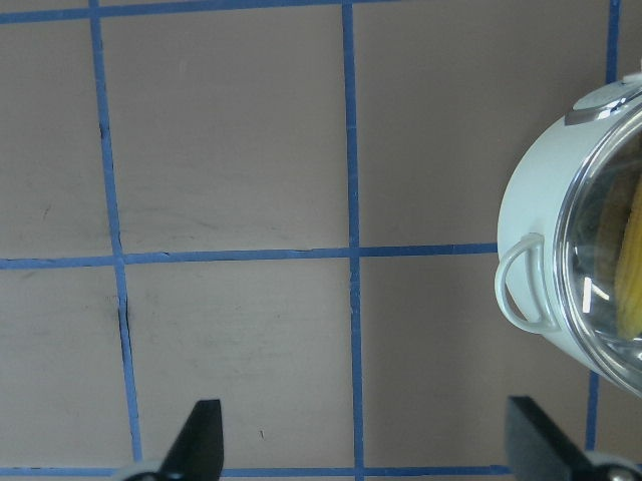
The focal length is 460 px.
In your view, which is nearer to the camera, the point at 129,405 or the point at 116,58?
the point at 116,58

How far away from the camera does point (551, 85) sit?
0.432m

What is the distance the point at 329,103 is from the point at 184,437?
14.65 inches

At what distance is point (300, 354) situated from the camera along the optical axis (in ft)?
1.575

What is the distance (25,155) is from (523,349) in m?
0.537

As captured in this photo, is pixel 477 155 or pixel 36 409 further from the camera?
pixel 36 409

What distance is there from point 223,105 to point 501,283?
0.981 feet

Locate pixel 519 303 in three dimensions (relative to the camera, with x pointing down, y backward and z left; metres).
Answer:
(0.053, -0.387, -0.161)

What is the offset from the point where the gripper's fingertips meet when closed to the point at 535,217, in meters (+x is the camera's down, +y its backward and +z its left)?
(-0.075, -0.190, -0.147)

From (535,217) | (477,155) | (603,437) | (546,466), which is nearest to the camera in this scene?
(546,466)

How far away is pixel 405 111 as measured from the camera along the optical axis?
442 mm

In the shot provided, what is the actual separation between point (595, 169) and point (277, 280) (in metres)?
0.293

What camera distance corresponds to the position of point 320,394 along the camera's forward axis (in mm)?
485

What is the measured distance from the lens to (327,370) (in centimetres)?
48.1

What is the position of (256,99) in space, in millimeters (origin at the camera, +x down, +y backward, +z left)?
(-135, -446, 66)

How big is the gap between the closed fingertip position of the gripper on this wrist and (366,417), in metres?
0.352

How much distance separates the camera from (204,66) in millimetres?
444

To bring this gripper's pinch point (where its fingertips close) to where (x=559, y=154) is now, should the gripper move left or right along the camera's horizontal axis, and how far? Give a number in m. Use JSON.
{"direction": "right", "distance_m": 0.165}

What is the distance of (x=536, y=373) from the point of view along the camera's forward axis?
0.472 metres

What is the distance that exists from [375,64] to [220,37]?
149 millimetres

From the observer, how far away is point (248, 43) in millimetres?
439

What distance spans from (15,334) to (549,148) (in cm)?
55.1

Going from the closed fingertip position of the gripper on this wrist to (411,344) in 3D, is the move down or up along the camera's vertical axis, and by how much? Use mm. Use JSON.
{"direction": "down", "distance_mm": 48}

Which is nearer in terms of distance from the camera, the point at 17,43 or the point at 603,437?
the point at 17,43

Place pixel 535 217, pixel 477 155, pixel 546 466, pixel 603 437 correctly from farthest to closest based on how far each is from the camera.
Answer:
pixel 603 437
pixel 477 155
pixel 535 217
pixel 546 466

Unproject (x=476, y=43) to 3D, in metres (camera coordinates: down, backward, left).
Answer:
(-0.182, -0.430, -0.141)

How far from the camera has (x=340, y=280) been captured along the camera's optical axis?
0.467m
